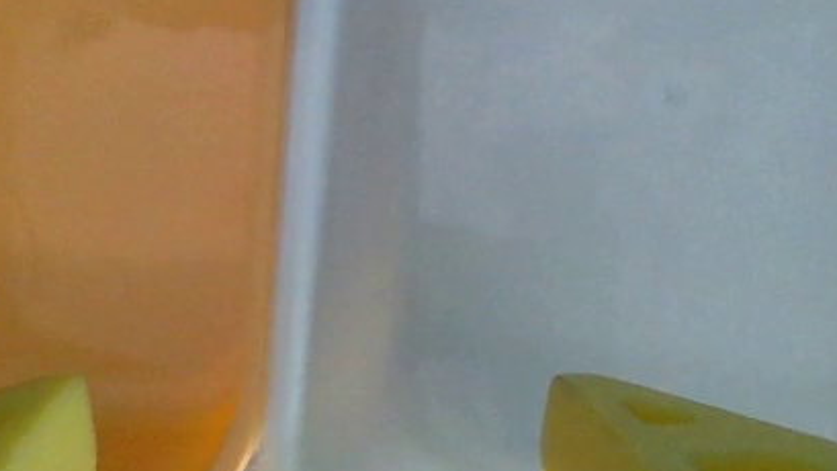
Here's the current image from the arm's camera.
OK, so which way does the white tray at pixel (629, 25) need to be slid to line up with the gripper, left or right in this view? Left
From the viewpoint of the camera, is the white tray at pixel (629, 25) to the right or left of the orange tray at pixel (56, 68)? Right
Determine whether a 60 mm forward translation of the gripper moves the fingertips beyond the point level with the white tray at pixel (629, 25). No
